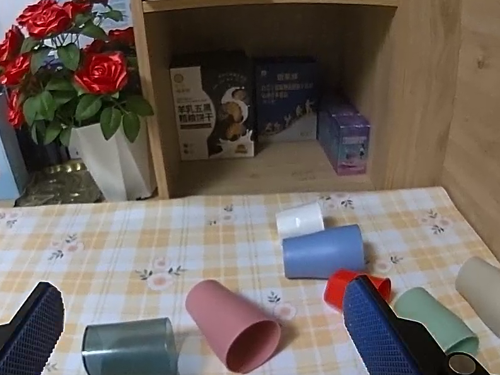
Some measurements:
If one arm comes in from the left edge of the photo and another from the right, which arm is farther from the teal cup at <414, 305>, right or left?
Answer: left
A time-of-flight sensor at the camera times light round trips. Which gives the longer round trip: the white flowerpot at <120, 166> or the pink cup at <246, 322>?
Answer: the white flowerpot
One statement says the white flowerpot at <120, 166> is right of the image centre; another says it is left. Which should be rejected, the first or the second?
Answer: the first
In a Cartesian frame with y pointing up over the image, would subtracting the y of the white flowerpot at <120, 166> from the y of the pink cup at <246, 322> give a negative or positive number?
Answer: negative
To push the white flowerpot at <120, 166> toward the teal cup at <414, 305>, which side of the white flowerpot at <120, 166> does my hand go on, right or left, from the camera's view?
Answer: left
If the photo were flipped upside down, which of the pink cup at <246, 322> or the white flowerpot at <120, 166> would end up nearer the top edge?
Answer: the pink cup
